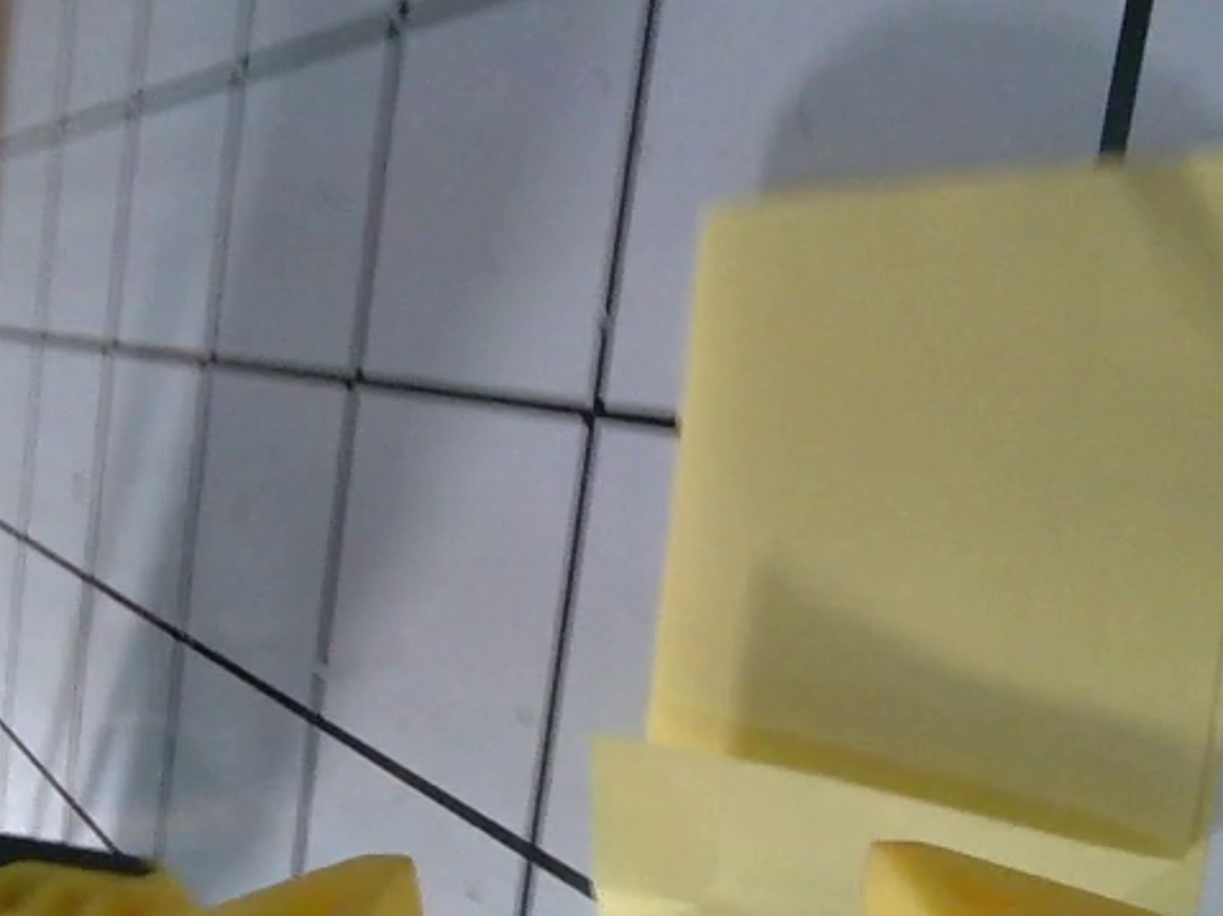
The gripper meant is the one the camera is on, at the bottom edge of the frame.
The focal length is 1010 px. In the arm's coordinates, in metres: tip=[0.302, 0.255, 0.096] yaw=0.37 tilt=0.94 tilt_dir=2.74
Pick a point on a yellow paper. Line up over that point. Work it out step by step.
Yellow paper: pixel (981, 423)
Where the gripper would land: (1019, 805)
Offset right in the picture ≈ 0.000 m
Offset up in the picture ≈ 0.059 m
Picture right, in the arm's axes = (cos(yaw), sin(yaw)) = (cos(0.37), sin(0.37)) = (0.932, 0.362)
Picture up, in the arm's axes = (-sin(yaw), cos(yaw)) = (-0.362, 0.932)
Move = offset right × picture right + offset up × picture up = 0.000 × (0.932, 0.362) + 0.059 × (-0.362, 0.932) = (-0.021, 0.055) m
Target = tip + move = (0.302, 0.255) + (-0.021, 0.055) = (0.281, 0.310) m
Length of the move = √((-0.021)² + 0.055²) = 0.059 m
Lined up before moving (within 0.02 m)? 0.059 ≥ 0.02, so no
